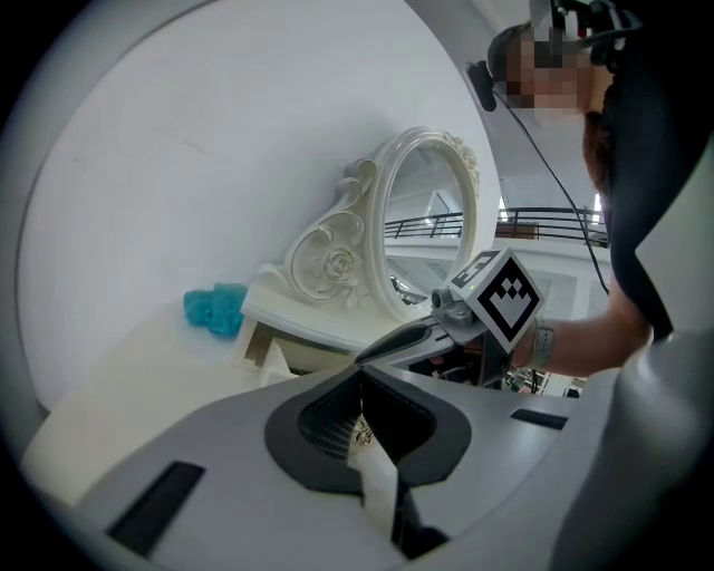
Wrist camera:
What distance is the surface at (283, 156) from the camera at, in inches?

10.3 inches or so.

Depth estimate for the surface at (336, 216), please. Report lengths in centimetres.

Its depth is about 30.1 centimetres.

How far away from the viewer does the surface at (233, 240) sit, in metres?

Roughly 0.248 metres.

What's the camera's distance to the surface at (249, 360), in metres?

That's 0.179 metres.

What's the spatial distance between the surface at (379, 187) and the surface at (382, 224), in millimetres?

Around 78 millimetres, point to point.

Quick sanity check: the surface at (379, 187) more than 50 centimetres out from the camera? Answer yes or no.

No.

